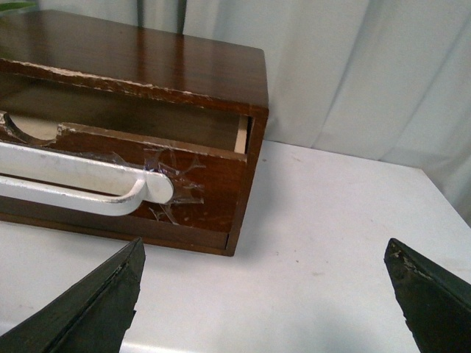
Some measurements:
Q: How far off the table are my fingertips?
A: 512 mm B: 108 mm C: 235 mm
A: C
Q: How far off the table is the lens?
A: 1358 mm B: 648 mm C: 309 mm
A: C
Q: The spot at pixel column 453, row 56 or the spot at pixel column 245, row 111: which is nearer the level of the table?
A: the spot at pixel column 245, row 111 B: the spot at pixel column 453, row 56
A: A
